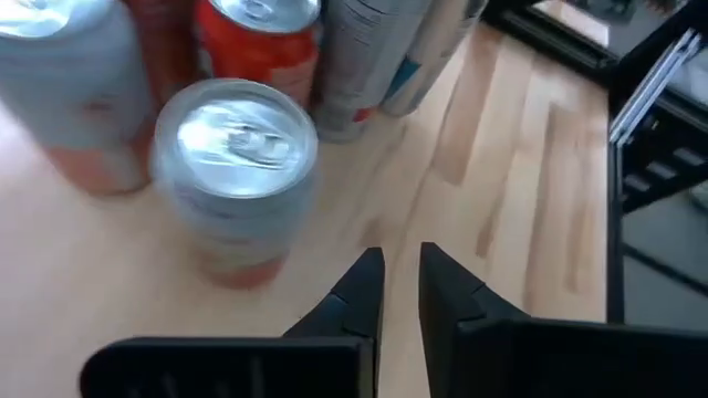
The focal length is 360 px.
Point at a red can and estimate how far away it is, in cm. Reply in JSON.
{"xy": [257, 34], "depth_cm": 16.6}
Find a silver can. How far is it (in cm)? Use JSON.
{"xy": [235, 156], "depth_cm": 13.4}
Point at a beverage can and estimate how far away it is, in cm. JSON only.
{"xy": [74, 90], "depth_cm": 15.3}
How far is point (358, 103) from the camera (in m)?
0.256
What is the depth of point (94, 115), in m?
0.168
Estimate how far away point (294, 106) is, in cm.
15.2
